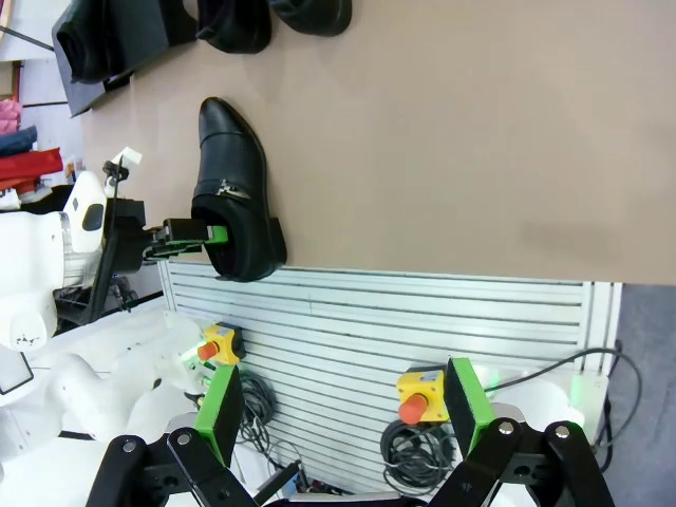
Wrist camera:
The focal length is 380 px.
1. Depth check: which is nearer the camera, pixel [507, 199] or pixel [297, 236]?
Pixel [507, 199].
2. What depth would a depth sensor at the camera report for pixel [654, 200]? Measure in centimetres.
Approximately 27.8 centimetres.
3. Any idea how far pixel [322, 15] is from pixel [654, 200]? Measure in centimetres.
Approximately 39.3 centimetres.
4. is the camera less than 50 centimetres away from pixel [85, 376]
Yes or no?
No.
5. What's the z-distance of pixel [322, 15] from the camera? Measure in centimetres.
Approximately 35.9 centimetres.
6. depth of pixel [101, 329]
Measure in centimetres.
Approximately 106.6 centimetres.
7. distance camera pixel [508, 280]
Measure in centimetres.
Approximately 51.6 centimetres.
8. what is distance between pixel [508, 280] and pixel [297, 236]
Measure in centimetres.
Approximately 30.8 centimetres.
